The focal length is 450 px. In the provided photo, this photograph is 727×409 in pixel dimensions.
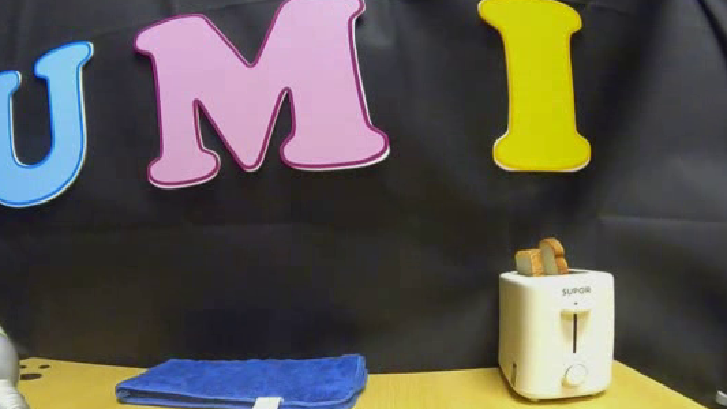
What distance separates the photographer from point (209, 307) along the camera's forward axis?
0.660 meters

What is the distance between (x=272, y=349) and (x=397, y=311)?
215 mm

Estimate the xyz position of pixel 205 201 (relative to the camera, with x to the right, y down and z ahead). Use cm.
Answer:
(-24.4, -1.0, 65.3)

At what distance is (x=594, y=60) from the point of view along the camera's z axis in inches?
22.04

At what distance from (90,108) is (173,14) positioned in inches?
9.63

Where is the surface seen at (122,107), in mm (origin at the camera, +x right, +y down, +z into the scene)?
(-401, -207, 661)

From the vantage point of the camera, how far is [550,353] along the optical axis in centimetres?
42.5

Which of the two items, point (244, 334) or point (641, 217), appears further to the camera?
point (244, 334)

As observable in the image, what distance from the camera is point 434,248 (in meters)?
0.632

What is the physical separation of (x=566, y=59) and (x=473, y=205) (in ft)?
0.947

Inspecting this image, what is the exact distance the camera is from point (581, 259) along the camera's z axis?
23.14 inches

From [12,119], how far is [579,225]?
3.426 feet

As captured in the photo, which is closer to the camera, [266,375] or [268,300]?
[266,375]

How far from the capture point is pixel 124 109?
661 millimetres

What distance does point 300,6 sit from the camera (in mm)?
632

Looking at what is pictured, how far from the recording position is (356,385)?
0.547 meters
